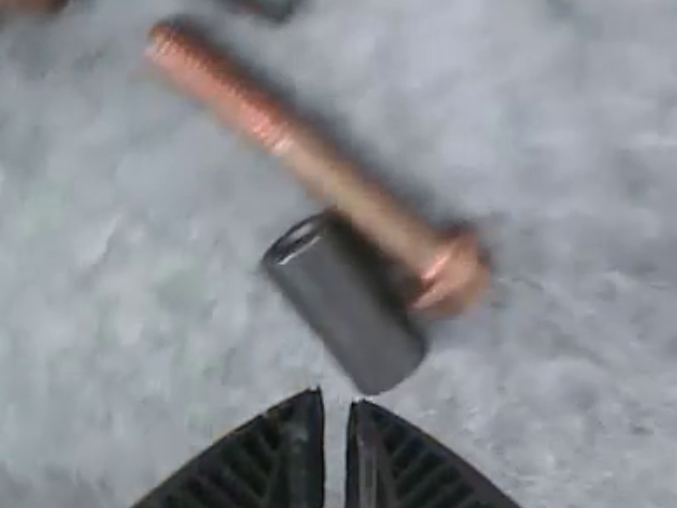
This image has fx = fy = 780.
Operator: what length is the black sleeve at <347, 320>
Robot: 3.7 cm
Operator: width of the black sleeve at <347, 320>?
Robot: 1.6 cm
Operator: Give me the depth of the bolt at <319, 171>.
Robot: 14.4 cm
Operator: If you stretched a string from the black sleeve at <347, 320> straight to the bolt at <319, 171>, how long would it be?
Robot: 2.8 cm
